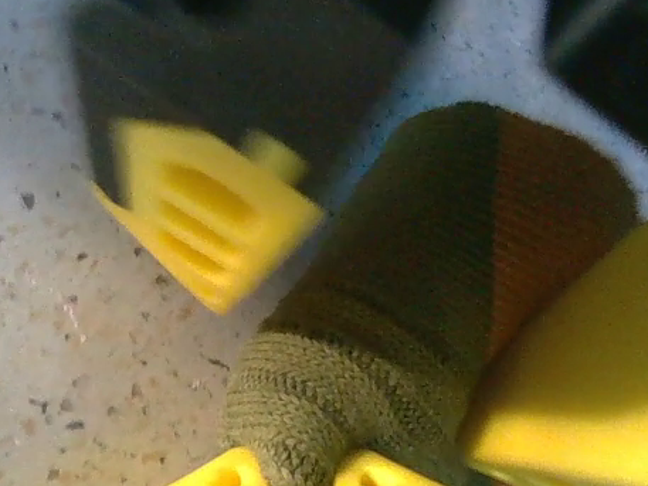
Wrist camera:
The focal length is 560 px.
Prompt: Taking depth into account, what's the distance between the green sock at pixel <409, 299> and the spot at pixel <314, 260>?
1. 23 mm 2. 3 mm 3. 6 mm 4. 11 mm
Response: 1.

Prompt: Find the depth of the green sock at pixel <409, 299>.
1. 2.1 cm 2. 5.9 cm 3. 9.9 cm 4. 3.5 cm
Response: 3.

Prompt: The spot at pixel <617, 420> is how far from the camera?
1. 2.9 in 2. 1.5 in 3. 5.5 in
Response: 1.

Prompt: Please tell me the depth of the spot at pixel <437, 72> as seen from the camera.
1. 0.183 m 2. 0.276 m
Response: 1.

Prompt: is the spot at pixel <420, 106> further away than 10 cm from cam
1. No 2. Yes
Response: 2.

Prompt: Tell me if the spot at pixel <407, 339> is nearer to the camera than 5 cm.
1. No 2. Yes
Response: 1.

